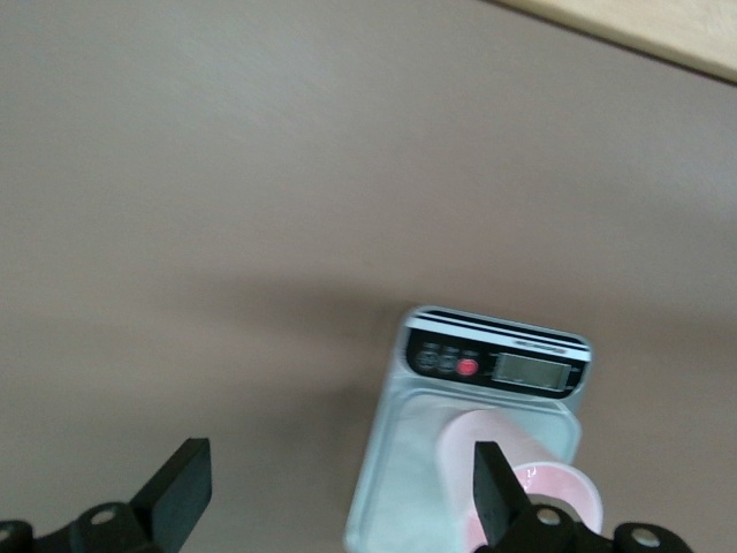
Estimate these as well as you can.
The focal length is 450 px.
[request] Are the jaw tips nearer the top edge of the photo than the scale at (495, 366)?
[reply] No.
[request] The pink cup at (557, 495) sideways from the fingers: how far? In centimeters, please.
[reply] 10 cm right.
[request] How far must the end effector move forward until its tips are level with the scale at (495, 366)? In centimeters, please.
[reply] 15 cm.
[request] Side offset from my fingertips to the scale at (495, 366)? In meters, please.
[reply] 0.10 m right.
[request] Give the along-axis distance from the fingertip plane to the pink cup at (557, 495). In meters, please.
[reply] 0.06 m.
